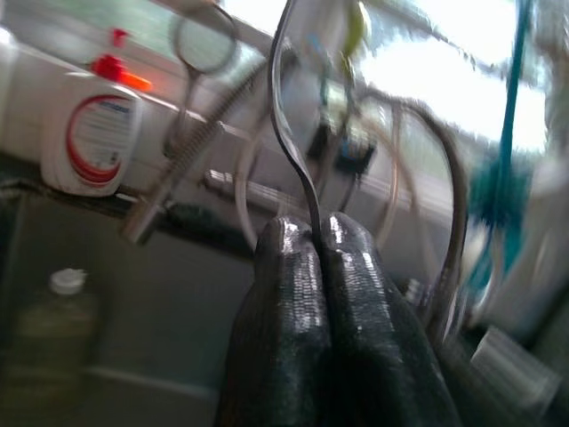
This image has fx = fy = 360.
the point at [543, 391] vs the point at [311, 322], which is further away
the point at [543, 391]
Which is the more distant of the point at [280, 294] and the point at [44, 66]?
the point at [44, 66]
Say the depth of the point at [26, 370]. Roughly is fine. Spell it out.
fourteen inches
